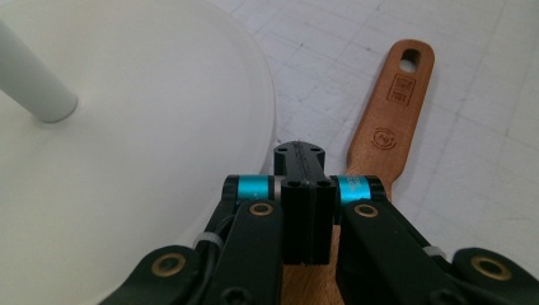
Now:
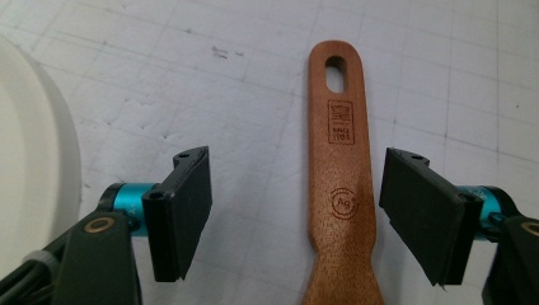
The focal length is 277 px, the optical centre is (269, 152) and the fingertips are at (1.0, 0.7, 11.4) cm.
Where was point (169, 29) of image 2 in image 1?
[353, 45]
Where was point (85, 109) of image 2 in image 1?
[283, 87]
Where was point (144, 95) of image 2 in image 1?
[329, 87]
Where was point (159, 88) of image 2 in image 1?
[342, 84]
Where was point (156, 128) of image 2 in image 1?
[338, 113]
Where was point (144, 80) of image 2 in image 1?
[330, 76]
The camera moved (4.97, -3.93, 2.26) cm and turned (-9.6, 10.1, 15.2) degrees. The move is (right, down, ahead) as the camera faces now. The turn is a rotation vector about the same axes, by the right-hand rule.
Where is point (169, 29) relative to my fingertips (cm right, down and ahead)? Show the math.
Same point in image 1: (353, 45)
Lens distortion: small
With the camera's turn undone = (353, 45) rotated by (9.6, -10.1, -15.2) degrees = (269, -22)
Shift in x = 269 - 169 = 100 px
Pixels from centre = 269 - 269 = 0 px
Depth = (focal length × move right - pixels from centre × move ahead) / shift = (277 × 4.97 - 0 × 2.26) / 100 = (1376.69 - 0) / 100 = 1376.69 / 100 = 13.8 cm
Right of the camera = (x - centre x) × depth / focal length = (169 - 269) × 13.8 / 277 = -5.0 cm
Down from the camera = (y - centre y) × depth / focal length = (29 - 152) × 13.8 / 277 = -6.1 cm
Offset = (right, down, depth) - fingertips = (-5.0, -6.1, 13.8) - (1.0, 0.7, 11.4) = (-6.0, -6.8, 2.4) cm
Would closing now pinch that exact spot? no
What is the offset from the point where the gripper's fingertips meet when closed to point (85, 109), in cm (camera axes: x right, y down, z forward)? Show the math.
Same point in image 1: (283, 87)
Lens distortion: small
With the camera's turn undone = (283, 87) rotated by (9.6, -10.1, -15.2) degrees = (209, 40)
Shift in x = 209 - 85 = 124 px
Pixels from centre = 209 - 269 = -60 px
Depth = (focal length × move right - pixels from centre × move ahead) / shift = (277 × 4.97 - (-60) × 2.26) / 124 = (1376.69 - (-135.6)) / 124 = 1512.29 / 124 = 12.2 cm
Right of the camera = (x - centre x) × depth / focal length = (85 - 269) × 12.2 / 277 = -8.1 cm
Down from the camera = (y - centre y) × depth / focal length = (109 - 152) × 12.2 / 277 = -1.9 cm
Offset = (right, down, depth) - fingertips = (-8.1, -1.9, 12.2) - (1.0, 0.7, 11.4) = (-9.1, -2.6, 0.8) cm
Would closing now pinch that exact spot? no
